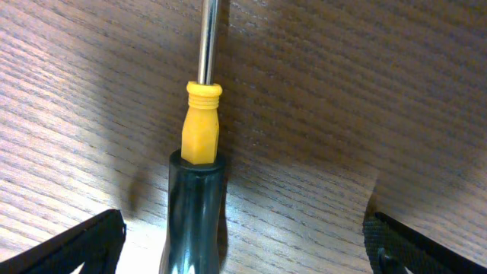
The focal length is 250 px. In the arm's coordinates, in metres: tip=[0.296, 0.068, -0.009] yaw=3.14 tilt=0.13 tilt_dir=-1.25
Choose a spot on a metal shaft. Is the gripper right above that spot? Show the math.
Metal shaft: pixel (210, 46)
Where the gripper would land: (243, 218)
Error right in the picture ≈ -0.010 m
Error up in the picture ≈ 0.064 m
Picture right, in the arm's axes = (cos(yaw), sin(yaw)) = (cos(3.14), sin(3.14)) = (-1.000, 0.002)
Picture up, in the arm's axes = (-sin(yaw), cos(yaw)) = (-0.002, -1.000)
Move = error right × picture right + error up × picture up = -0.010 × (-1.000, 0.002) + 0.064 × (-0.002, -1.000) = (0.010, -0.064) m
New position = tip + move = (0.296, 0.068) + (0.010, -0.064) = (0.306, 0.004) m
Length of the move = √(0.010² + (-0.064)²) = 0.065 m
Lined up (within 0.02 m)? 0.065 ≥ 0.02, so no
